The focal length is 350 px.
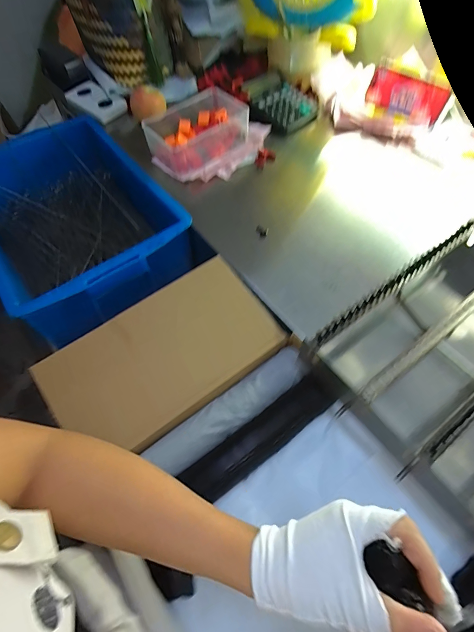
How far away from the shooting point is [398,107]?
735 millimetres

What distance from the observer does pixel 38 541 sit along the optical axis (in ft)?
0.623

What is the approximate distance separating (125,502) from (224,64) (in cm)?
96.5

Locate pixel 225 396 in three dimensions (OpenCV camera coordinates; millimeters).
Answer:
(-15, 106, 459)

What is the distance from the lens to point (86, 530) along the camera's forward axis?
0.894 ft

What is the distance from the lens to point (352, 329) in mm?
517

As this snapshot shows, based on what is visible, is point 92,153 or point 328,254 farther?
point 92,153

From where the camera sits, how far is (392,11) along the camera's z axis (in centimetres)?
86.6

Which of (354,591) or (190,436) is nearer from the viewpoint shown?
(354,591)

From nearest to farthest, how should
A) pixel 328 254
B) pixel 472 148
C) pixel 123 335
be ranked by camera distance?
pixel 123 335 → pixel 328 254 → pixel 472 148

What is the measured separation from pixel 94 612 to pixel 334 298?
47.2 centimetres

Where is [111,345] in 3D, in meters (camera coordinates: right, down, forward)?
(-0.172, 0.041, 0.481)

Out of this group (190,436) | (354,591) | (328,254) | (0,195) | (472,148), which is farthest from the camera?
(472,148)

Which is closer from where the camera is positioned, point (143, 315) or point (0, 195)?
point (143, 315)

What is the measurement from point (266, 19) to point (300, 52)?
0.101 metres

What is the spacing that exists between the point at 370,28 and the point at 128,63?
1.988 feet

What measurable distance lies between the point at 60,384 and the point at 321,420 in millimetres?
347

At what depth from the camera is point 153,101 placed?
756 mm

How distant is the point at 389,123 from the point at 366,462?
651mm

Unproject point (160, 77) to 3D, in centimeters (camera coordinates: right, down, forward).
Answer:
(-18.7, -58.0, 84.9)

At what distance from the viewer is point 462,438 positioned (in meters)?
0.431

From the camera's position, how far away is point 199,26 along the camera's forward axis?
0.831m

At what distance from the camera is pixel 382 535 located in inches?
9.07
